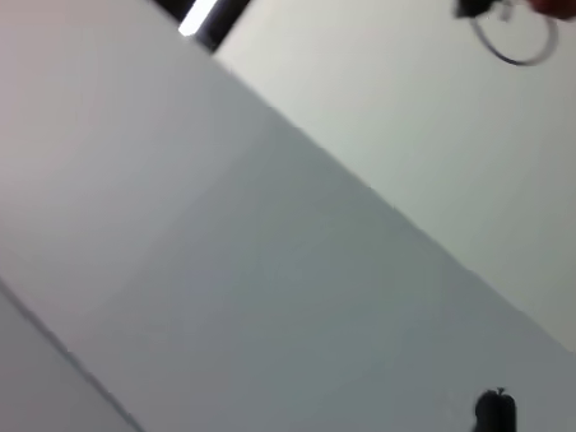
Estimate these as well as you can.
Prompt: What's the spatial distance between the spot at (126, 168) and the spot at (200, 295)? (in inches) Just the number.
Response: 7.6

Prompt: What's the depth to the spot at (489, 140)? (in inches) Just the number.
Response: 108.7

Prompt: From the camera, how far is the spot at (297, 15)? (in inches) Just the number.
Response: 125.5

Prompt: Need depth of the spot at (29, 200) from the camera. (in inches) Just the number.
Response: 40.6

